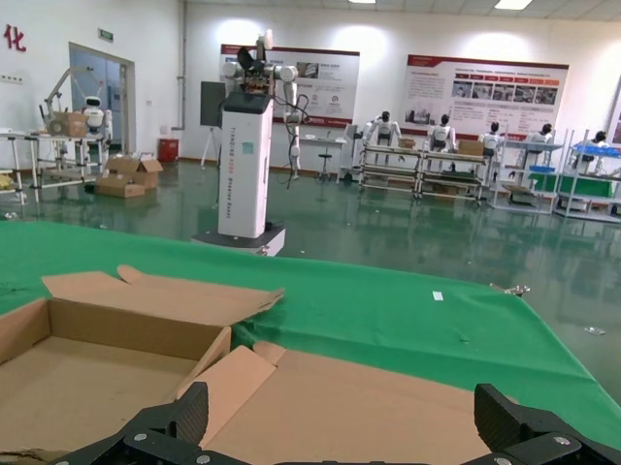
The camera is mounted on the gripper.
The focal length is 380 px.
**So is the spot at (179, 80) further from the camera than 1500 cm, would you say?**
no

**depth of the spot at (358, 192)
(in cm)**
602

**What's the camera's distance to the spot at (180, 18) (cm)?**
683

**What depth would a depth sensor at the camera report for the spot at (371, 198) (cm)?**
569

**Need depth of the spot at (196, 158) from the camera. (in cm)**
726

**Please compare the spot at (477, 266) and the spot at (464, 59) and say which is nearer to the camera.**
spot at (477, 266)

